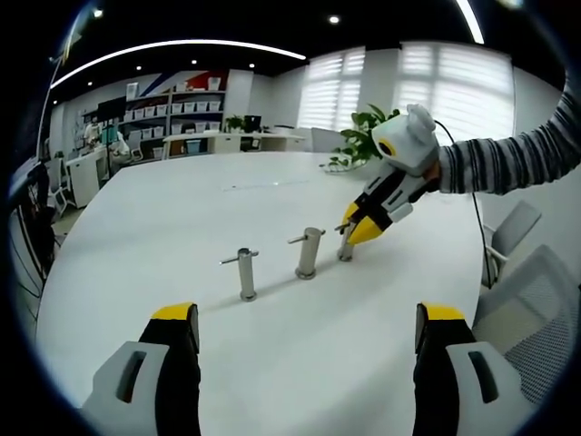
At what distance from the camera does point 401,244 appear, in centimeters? 34.7 centimeters
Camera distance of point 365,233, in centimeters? 24.4 centimeters
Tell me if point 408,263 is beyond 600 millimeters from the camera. no
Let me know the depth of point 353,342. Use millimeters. 162 millimeters
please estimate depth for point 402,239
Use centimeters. 36.6 centimeters
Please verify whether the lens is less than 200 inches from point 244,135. yes
